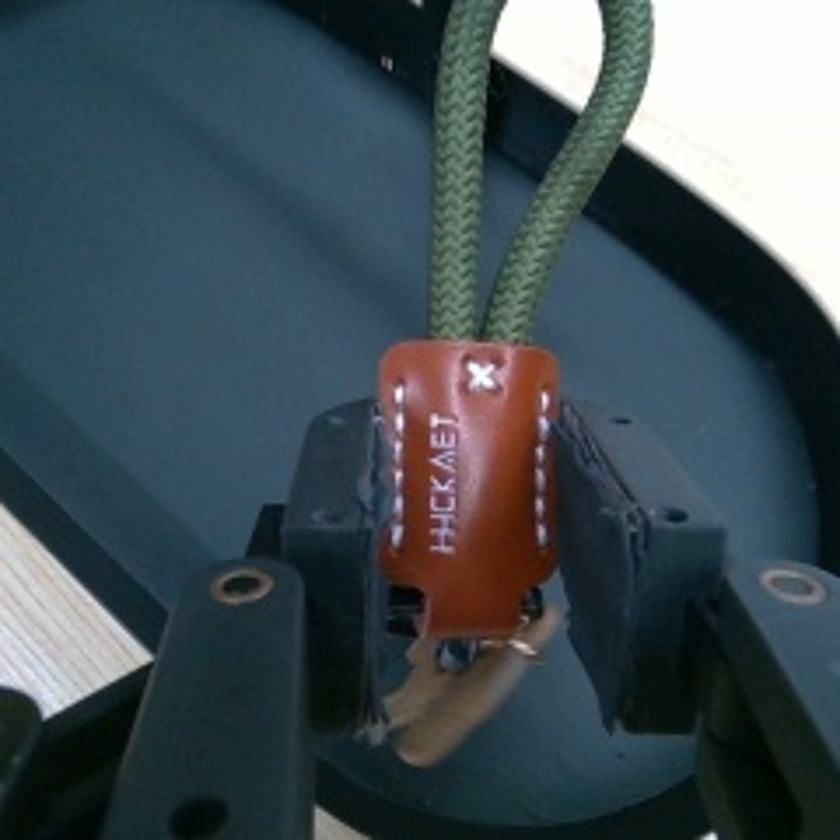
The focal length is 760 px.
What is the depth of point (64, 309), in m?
0.207
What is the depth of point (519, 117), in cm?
19.4
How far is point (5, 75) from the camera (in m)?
0.227
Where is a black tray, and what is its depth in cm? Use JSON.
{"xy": [92, 190], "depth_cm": 21.5}
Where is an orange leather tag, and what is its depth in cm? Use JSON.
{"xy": [470, 393], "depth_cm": 9.8}
